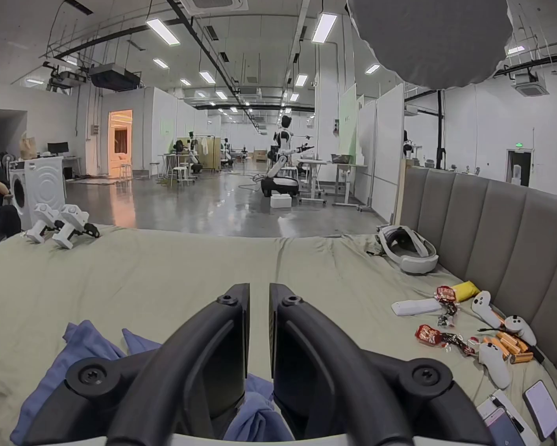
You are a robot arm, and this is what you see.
How far is pixel (x=91, y=194) located from pixel (x=323, y=221)?
(A) 23.1 ft
(B) 15.7 ft
Answer: B
Pixel (x=155, y=160) vs pixel (x=91, y=194): is the first one nearer the camera?
(A) No
(B) Yes
Answer: A
Verify: pixel (x=323, y=221) has smaller depth from the camera than pixel (x=249, y=93).
(A) No
(B) Yes
Answer: B
